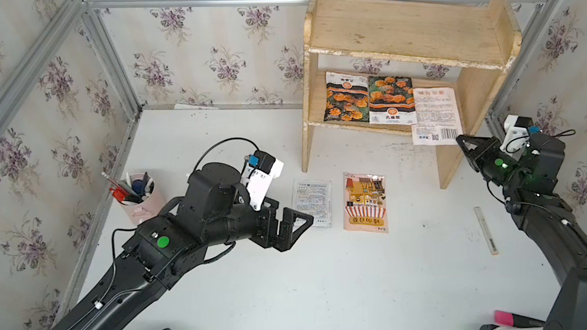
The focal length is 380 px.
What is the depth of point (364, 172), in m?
1.066
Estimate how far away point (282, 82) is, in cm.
120.3
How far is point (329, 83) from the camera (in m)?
0.980
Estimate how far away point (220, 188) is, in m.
0.507
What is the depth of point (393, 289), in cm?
85.9
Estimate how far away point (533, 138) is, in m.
0.671
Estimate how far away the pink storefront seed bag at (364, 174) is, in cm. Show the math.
Edge pixels: (343, 172), (386, 175)
True size ≈ 11.9 cm
Size in pixels = √((386 − 343)² + (175 − 172)²) = 43 px
Depth = focal length × true size / size in pixels = 380 × 11.9 / 43 = 105.2 cm
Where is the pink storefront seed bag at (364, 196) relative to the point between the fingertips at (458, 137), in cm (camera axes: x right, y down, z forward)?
-18.8, 15.6, 15.7
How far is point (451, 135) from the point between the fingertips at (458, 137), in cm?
1.7
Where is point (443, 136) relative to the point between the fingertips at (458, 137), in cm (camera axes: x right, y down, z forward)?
-3.0, -0.2, 1.0
